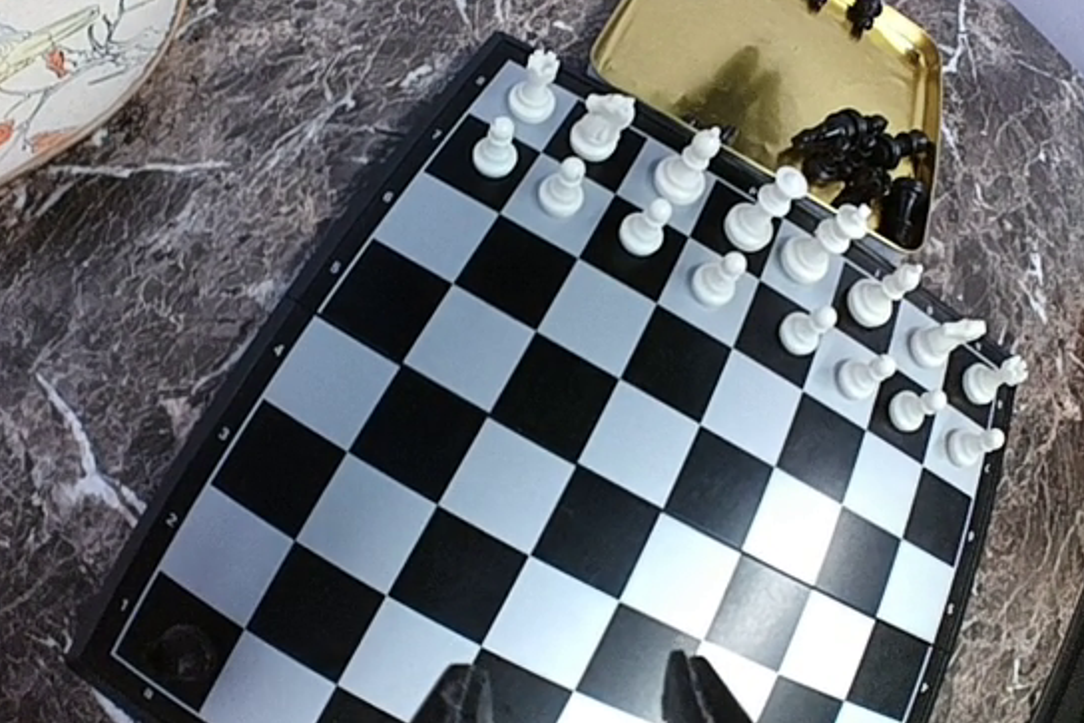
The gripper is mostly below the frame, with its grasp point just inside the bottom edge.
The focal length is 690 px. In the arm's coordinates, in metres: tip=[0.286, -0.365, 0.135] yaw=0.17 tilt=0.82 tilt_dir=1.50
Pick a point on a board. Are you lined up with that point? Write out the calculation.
Board: at (489, 449)
Spot straight below the gripper: (489, 638)
Error right in the picture ≈ 0.000 m
Error up in the picture ≈ 0.058 m
Picture right, in the arm's axes = (cos(yaw), sin(yaw)) = (cos(0.17), sin(0.17)) = (0.986, 0.169)
Picture up, in the arm's axes = (-sin(yaw), cos(yaw)) = (-0.169, 0.986)
Move = error right × picture right + error up × picture up = 0.000 × (0.986, 0.169) + 0.058 × (-0.169, 0.986) = (-0.010, 0.057) m
New position = tip + move = (0.286, -0.365) + (-0.010, 0.057) = (0.276, -0.308) m
Length of the move = √((-0.010)² + 0.057²) = 0.058 m
Lined up (within 0.02 m)? 0.058 ≥ 0.02, so no
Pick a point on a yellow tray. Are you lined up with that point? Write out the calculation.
Yellow tray: at (714, 36)
Spot straight below the gripper: (489, 638)
Error right in the picture ≈ 0.104 m
Error up in the picture ≈ 0.264 m
Picture right, in the arm's axes = (cos(yaw), sin(yaw)) = (cos(0.17), sin(0.17)) = (0.986, 0.169)
Picture up, in the arm's axes = (-sin(yaw), cos(yaw)) = (-0.169, 0.986)
Move = error right × picture right + error up × picture up = 0.104 × (0.986, 0.169) + 0.264 × (-0.169, 0.986) = (0.058, 0.278) m
New position = tip + move = (0.286, -0.365) + (0.058, 0.278) = (0.344, -0.087) m
Length of the move = √(0.058² + 0.278²) = 0.284 m
Lined up (within 0.02 m)? 0.284 ≥ 0.02, so no
